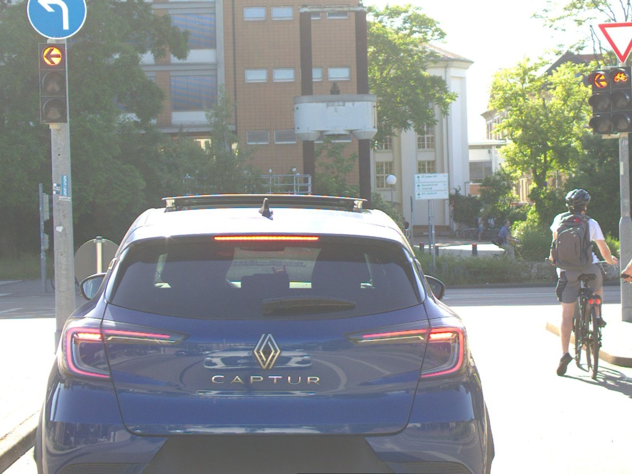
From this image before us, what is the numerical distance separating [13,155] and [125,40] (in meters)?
7.59

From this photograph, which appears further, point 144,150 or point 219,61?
point 219,61

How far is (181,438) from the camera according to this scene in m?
4.82

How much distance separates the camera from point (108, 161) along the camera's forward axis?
5257 centimetres

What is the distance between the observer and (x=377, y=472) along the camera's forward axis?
191 inches

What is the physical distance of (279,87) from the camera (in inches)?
3128

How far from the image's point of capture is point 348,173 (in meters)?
67.0

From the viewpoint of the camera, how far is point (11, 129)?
52619 millimetres

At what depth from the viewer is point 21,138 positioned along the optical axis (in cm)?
5156

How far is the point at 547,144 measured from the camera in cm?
7653

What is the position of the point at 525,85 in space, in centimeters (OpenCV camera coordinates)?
(1222, -877, 7906)

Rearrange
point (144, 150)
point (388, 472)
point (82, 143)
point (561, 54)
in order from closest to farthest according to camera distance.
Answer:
point (388, 472) < point (82, 143) < point (144, 150) < point (561, 54)

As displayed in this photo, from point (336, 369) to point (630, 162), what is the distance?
34.9m

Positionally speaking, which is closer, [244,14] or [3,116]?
[3,116]

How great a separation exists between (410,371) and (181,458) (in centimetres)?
89

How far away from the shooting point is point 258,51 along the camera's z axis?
79403 millimetres

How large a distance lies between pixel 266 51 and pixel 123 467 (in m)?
75.5

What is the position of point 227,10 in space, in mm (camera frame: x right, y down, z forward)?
(-5217, -13219, 79443)

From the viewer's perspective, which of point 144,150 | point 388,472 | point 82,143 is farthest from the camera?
point 144,150

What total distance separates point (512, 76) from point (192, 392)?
7561 centimetres

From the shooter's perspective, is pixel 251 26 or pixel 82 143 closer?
pixel 82 143

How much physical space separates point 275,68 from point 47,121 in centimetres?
2859

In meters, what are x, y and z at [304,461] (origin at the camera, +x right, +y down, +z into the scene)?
(-0.04, 0.82, 4.94)
